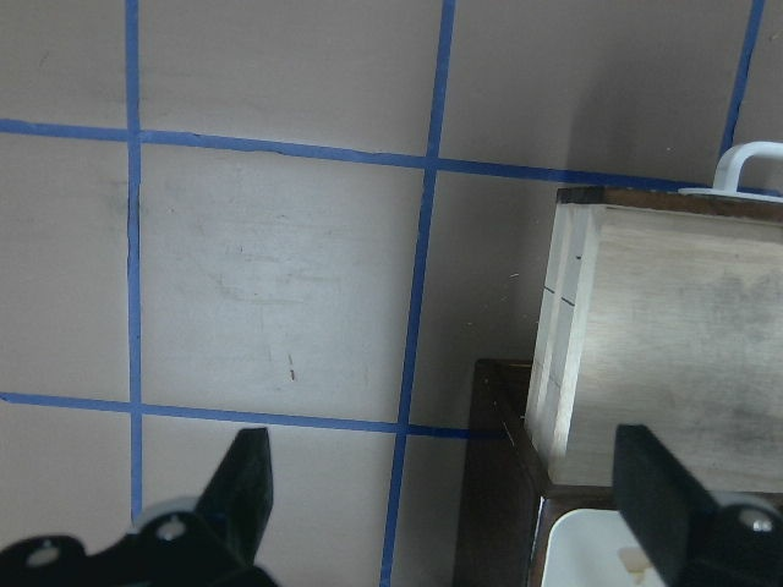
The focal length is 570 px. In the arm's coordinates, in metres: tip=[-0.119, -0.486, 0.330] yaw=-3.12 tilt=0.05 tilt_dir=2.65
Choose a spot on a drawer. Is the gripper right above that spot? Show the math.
Drawer: pixel (685, 344)
Where the gripper would land: (408, 248)
Offset right in the picture ≈ 0.178 m
Offset up in the picture ≈ -0.048 m
Picture right, in the arm's axes = (cos(yaw), sin(yaw)) = (cos(-3.12), sin(-3.12)) = (-1.000, -0.022)
Picture up, in the arm's axes = (-sin(yaw), cos(yaw)) = (0.022, -1.000)
Move = offset right · picture right + offset up · picture up = 0.178 · (-1.000, -0.022) + (-0.048) · (0.022, -1.000) = (-0.179, 0.044) m
Goal = tip + move = (-0.119, -0.486) + (-0.179, 0.044) = (-0.298, -0.442) m
Distance to move = √((-0.179)² + 0.044²) = 0.184 m
Lined up (within 0.02 m)? 0.184 ≥ 0.02, so no
